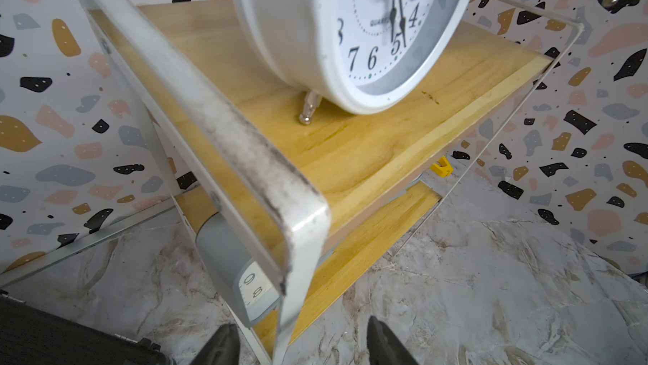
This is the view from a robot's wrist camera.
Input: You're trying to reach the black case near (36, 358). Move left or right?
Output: Going by the photo, left.
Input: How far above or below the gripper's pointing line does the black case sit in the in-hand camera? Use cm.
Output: 17.3 cm down relative to the gripper axis.
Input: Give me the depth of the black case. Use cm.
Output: Somewhere near 25.8 cm.
